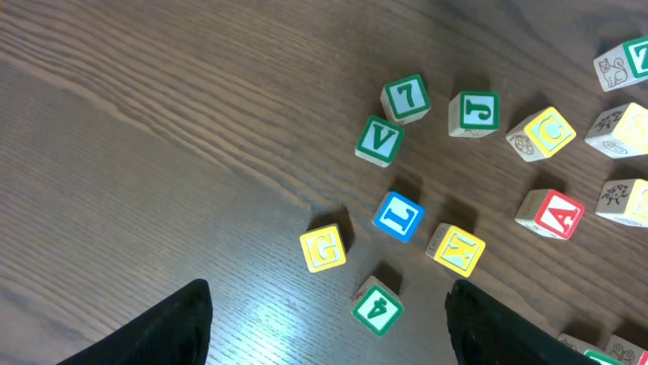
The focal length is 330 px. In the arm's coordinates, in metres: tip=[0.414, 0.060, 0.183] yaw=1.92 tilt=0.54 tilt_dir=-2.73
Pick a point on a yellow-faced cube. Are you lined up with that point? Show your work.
Yellow-faced cube: at (322, 247)
Spot straight below the gripper: (332, 244)
Offset right in the image: about -0.007 m
Offset up in the image: about -0.003 m
Image right, in the arm's axes = (cos(yaw), sin(yaw)) = (cos(1.92), sin(1.92)) = (-0.342, 0.940)
Image up, in the arm's axes = (-sin(yaw), cos(yaw)) = (-0.940, -0.342)
Move = offset right * image right + offset up * image up = -0.007 * (-0.342, 0.940) + (-0.003) * (-0.940, -0.342) = (0.005, -0.006) m
Target = tip + move = (0.414, 0.060) + (0.005, -0.006) = (0.419, 0.054) m
Length of the move = sqrt(0.005^2 + (-0.006)^2) = 0.008 m
Lined up (within 0.02 m)? 0.008 < 0.02, so yes
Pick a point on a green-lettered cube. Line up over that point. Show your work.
Green-lettered cube: at (473, 110)
Spot straight below the gripper: (332, 244)
Offset right in the image: about 0.109 m
Offset up in the image: about 0.105 m
Image right, in the arm's axes = (cos(yaw), sin(yaw)) = (cos(1.92), sin(1.92)) = (-0.342, 0.940)
Image up, in the arm's axes = (-sin(yaw), cos(yaw)) = (-0.940, -0.342)
Move = offset right * image right + offset up * image up = 0.109 * (-0.342, 0.940) + 0.105 * (-0.940, -0.342) = (-0.136, 0.067) m
Target = tip + move = (0.414, 0.060) + (-0.136, 0.067) = (0.278, 0.127) m
Length of the move = sqrt((-0.136)^2 + 0.067^2) = 0.152 m
Lined up already (within 0.02 m)? 0.152 >= 0.02, so no
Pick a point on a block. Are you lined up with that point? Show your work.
Block: at (543, 133)
Spot straight below the gripper: (332, 244)
Offset right in the image: about 0.161 m
Offset up in the image: about 0.086 m
Image right, in the arm's axes = (cos(yaw), sin(yaw)) = (cos(1.92), sin(1.92)) = (-0.342, 0.940)
Image up, in the arm's axes = (-sin(yaw), cos(yaw)) = (-0.940, -0.342)
Move = offset right * image right + offset up * image up = 0.161 * (-0.342, 0.940) + 0.086 * (-0.940, -0.342) = (-0.136, 0.122) m
Target = tip + move = (0.414, 0.060) + (-0.136, 0.122) = (0.278, 0.182) m
Length of the move = sqrt((-0.136)^2 + 0.122^2) = 0.183 m
Lined up (within 0.02 m)? 0.183 >= 0.02, so no
